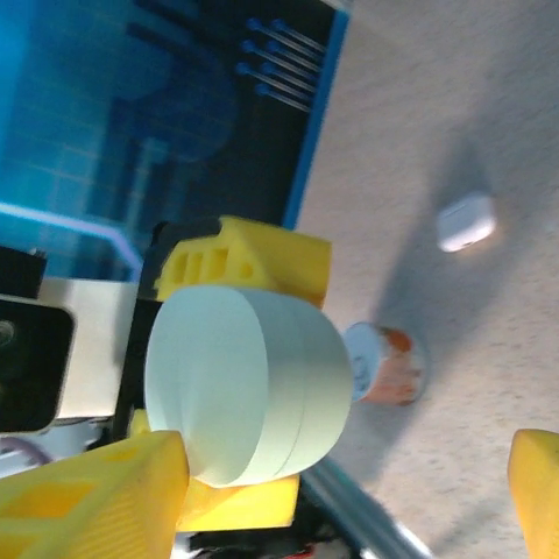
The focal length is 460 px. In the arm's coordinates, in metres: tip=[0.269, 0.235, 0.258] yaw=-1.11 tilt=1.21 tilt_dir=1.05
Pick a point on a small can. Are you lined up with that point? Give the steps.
Small can: pixel (387, 358)
Spot straight below the gripper: (347, 453)
Gap right in the picture ≈ -0.219 m, ignoring height (the point only appears right of the landing spot because of the viewpoint)
Gap up in the picture ≈ 0.100 m
Picture right, in the arm's axes = (cos(yaw), sin(yaw)) = (cos(-1.11), sin(-1.11)) = (0.445, -0.896)
Picture up, in the arm's axes = (-sin(yaw), cos(yaw)) = (0.896, 0.445)
Move = gap right × picture right + gap up × picture up = -0.219 × (0.445, -0.896) + 0.100 × (0.896, 0.445) = (-0.008, 0.241) m
New position = tip + move = (0.269, 0.235) + (-0.008, 0.241) = (0.261, 0.476) m
Distance to move = √((-0.008)² + 0.241²) = 0.241 m
Lined up (within 0.02 m)? 0.241 ≥ 0.02, so no
